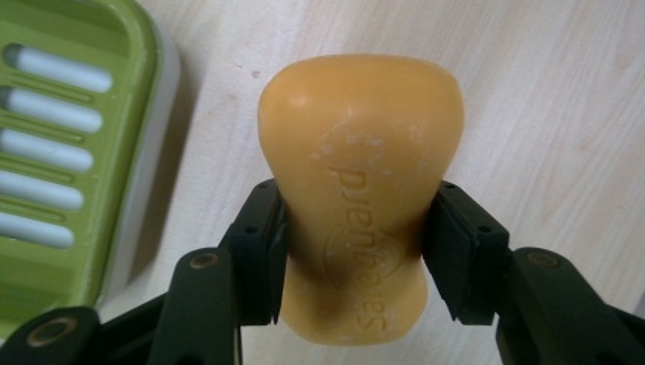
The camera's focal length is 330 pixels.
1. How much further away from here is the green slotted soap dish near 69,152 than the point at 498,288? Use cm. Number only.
6.7
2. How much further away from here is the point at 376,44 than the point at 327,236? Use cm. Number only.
7.3
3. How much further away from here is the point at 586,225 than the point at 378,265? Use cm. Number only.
9.1
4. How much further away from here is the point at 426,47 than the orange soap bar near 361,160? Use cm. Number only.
8.7
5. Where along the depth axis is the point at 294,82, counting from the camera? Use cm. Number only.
7.1
